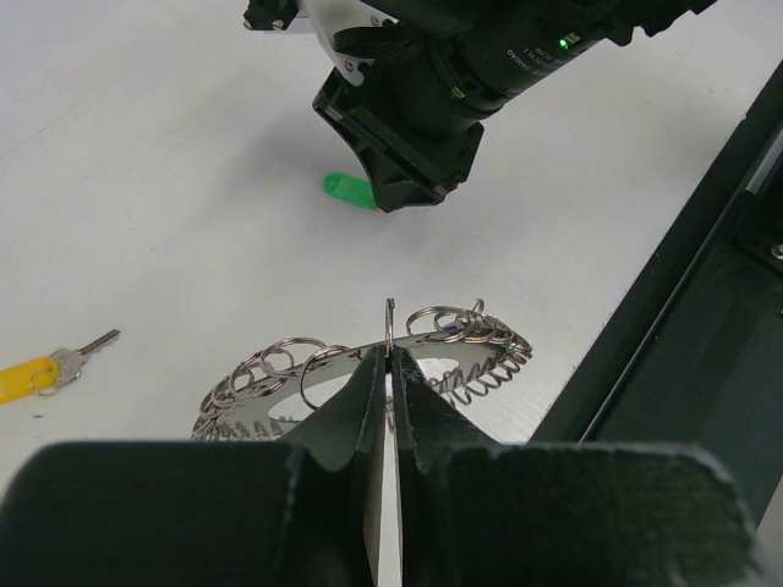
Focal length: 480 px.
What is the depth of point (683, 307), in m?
0.396
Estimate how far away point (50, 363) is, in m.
0.323
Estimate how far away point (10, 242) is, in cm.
34.9
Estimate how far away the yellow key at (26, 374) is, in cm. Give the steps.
Actual size ≈ 2.2 cm
Edges: (23, 363), (33, 393)
Apparent size = √((33 - 23)² + (393 - 363)²) = 32 px
Depth = focal length · actual size / apparent size = 480 · 2.2 / 32 = 33.0 cm
